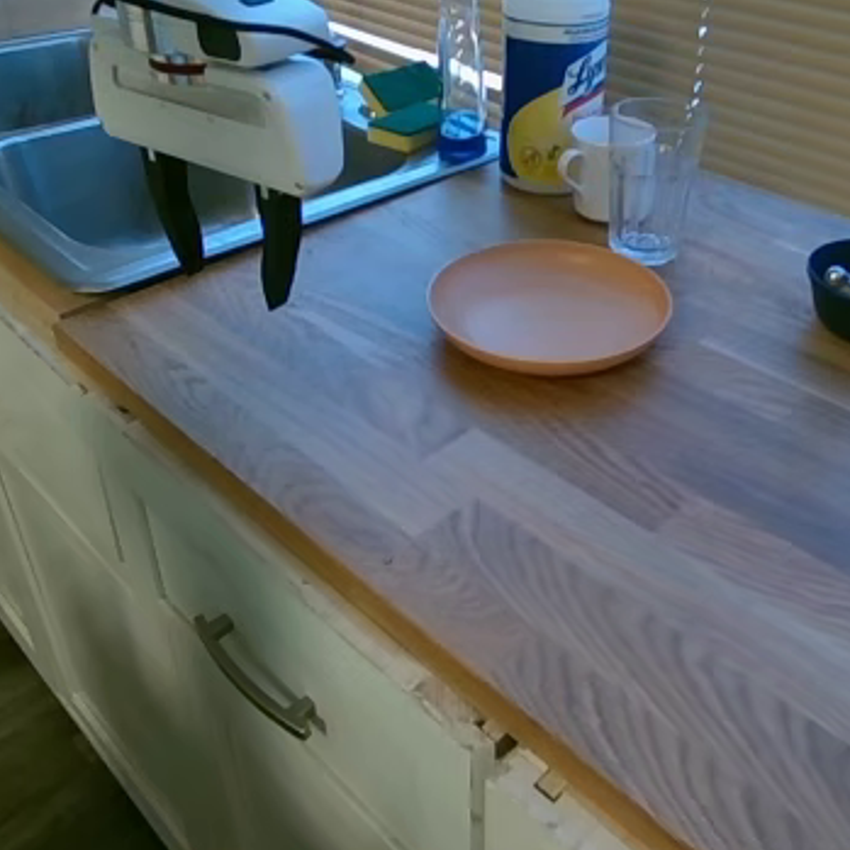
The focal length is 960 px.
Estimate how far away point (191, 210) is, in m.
0.68
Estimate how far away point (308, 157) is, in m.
0.56
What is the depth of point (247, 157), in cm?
58.5
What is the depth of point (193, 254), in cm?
69.2
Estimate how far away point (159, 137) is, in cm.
62.7
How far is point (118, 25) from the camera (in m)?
0.62
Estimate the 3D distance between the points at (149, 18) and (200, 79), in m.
0.05
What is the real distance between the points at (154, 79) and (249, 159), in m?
0.09
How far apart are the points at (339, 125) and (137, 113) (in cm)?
15.3
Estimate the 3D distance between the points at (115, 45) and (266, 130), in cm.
13.3
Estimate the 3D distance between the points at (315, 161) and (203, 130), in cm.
8.8
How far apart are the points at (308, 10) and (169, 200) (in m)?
0.19
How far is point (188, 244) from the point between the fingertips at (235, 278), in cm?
4.3
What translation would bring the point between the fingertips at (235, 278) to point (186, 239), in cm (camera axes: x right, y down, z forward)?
-3.6, -2.8, 0.4
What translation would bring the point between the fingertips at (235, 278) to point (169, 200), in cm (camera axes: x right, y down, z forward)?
-4.2, -5.3, -1.4
